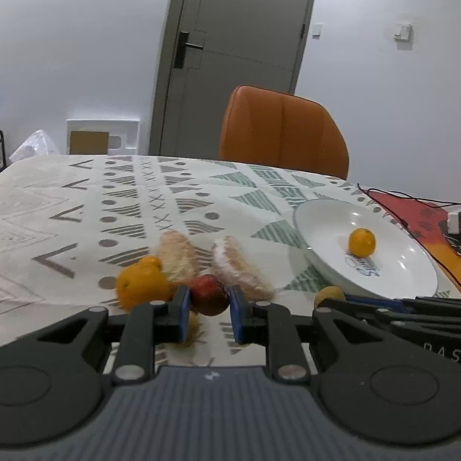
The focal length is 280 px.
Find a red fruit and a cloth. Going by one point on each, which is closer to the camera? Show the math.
Red fruit: pixel (211, 294), depth ≈ 13.4 cm
Cloth: pixel (28, 219), depth ≈ 26.9 cm
Depths: 13.4 < 26.9
Answer: red fruit
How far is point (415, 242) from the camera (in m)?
0.312
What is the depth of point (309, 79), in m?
1.454
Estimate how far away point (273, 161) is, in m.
0.815
